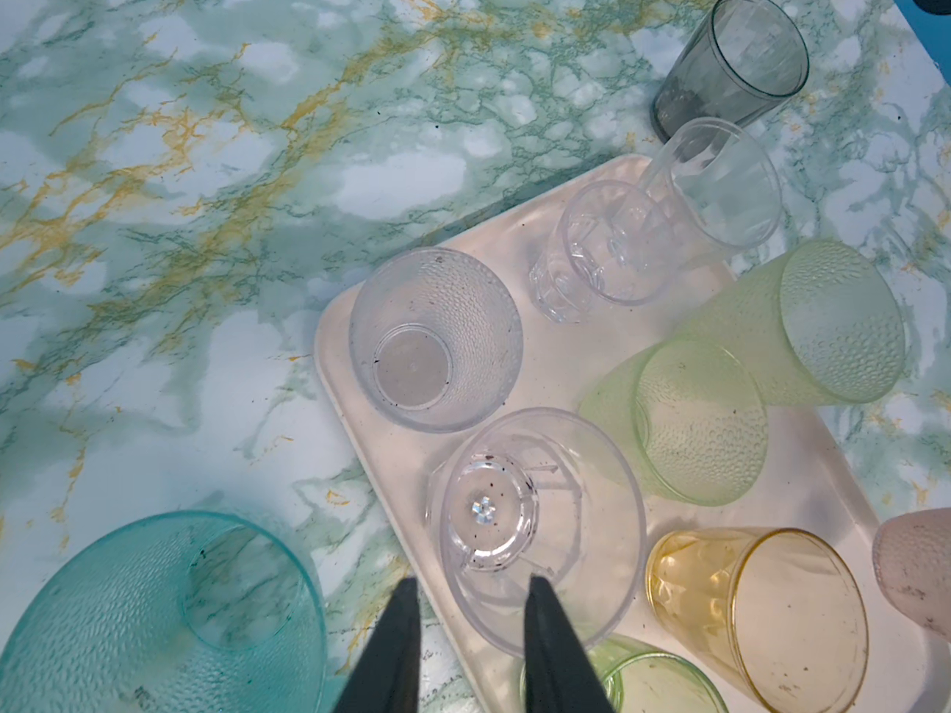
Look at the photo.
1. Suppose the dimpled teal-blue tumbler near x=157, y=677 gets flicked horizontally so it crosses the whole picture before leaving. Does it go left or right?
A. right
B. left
A
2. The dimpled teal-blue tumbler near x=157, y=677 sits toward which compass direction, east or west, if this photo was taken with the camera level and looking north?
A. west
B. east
A
